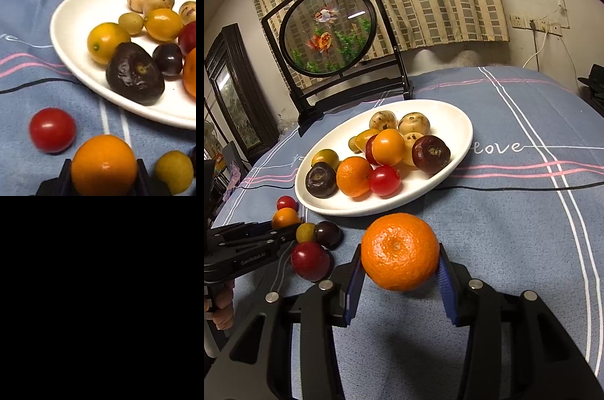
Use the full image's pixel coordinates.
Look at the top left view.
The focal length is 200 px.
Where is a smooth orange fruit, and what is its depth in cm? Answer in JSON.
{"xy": [103, 159], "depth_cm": 9.8}
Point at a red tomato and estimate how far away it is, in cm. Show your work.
Location: (53, 129)
Edges: (29, 135), (75, 125)
Apparent size = √((75 − 29)² + (135 − 125)²) = 47 px
True size ≈ 3.1 cm
Depth = focal length × true size ÷ apparent size = 200 × 3.1 ÷ 47 = 13.2 cm
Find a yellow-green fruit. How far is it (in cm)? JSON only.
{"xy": [174, 171], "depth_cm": 10.9}
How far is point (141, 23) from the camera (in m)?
0.19
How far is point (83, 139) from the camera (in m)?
0.14
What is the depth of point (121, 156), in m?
0.10
